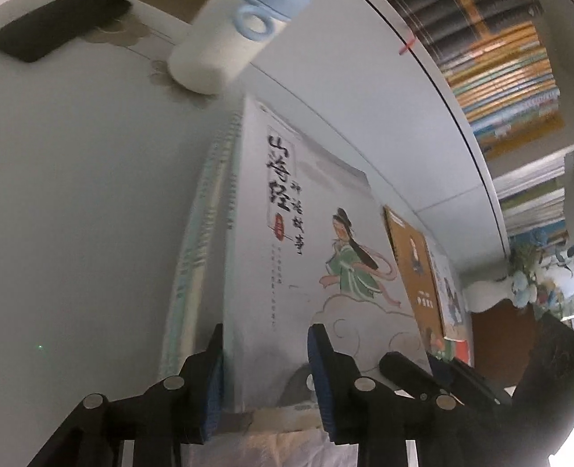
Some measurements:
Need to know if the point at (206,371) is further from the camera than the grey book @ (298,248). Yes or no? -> No.
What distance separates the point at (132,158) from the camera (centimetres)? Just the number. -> 15.4
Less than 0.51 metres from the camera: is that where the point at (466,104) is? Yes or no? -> Yes.
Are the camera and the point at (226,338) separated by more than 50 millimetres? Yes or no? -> Yes.
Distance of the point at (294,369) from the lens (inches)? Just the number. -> 4.5
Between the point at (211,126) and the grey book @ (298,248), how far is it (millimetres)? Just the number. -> 137
